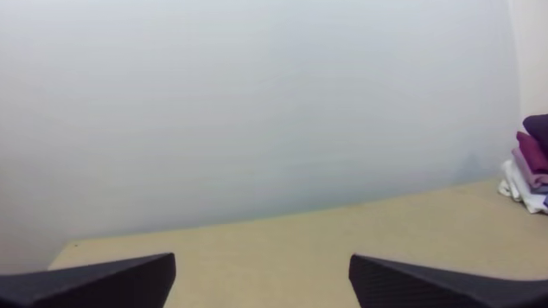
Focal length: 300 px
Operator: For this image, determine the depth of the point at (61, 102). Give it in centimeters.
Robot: 46.7 cm.
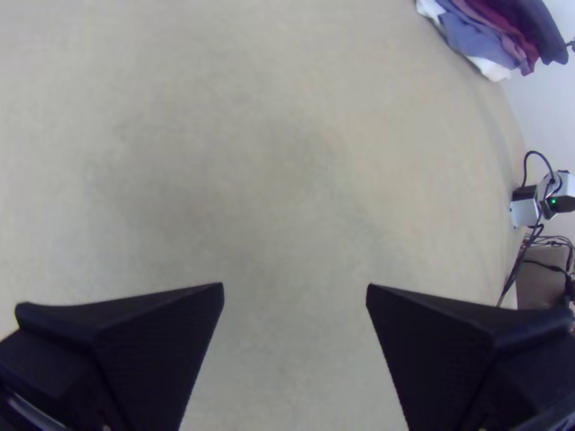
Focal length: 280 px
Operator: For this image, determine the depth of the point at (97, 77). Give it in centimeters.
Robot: 15.9 cm.
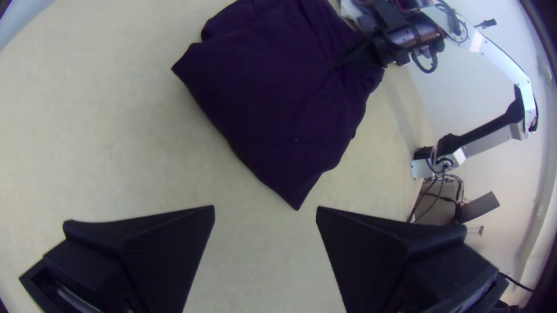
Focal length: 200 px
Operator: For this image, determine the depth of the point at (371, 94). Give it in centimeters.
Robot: 35.4 cm.
